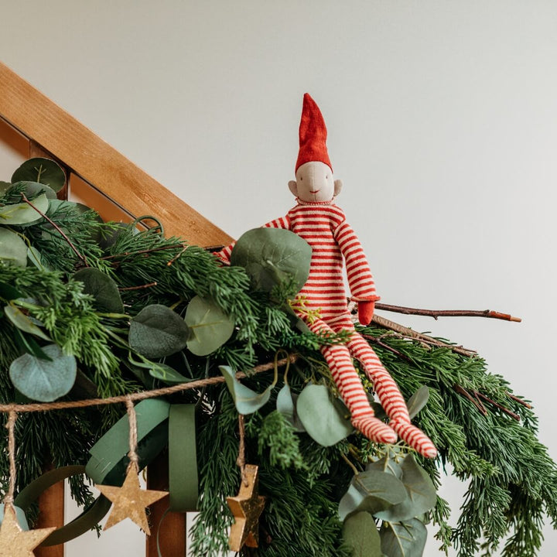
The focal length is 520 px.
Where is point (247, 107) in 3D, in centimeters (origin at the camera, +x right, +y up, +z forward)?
(-7, 37, 113)

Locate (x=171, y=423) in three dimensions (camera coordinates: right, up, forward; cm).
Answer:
(-10, -14, 51)

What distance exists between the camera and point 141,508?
1.53 ft

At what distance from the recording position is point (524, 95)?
1138 millimetres

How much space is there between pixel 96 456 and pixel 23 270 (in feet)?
0.61

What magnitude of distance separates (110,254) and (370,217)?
68cm

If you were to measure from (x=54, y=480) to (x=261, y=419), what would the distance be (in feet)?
0.79

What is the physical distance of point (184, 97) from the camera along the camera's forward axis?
1.13m

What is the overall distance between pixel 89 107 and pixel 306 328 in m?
0.88

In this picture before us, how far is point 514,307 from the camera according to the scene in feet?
3.76

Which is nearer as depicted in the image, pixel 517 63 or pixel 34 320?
pixel 34 320

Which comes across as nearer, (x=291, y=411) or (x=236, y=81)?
(x=291, y=411)

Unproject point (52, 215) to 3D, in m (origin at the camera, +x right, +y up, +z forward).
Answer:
(-0.24, 0.07, 0.55)

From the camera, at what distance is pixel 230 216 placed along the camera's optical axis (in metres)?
1.12

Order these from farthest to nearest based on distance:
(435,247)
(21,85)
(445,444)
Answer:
(435,247)
(21,85)
(445,444)

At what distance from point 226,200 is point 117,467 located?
0.69m

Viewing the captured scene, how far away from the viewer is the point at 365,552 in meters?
0.48

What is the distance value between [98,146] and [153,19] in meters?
0.59

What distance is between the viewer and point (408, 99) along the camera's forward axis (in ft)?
3.72

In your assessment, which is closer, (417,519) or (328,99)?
(417,519)

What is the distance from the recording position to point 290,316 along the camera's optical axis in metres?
0.51

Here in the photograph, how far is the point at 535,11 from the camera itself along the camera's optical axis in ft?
3.75

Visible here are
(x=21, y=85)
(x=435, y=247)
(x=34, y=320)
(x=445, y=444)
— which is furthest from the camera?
(x=435, y=247)
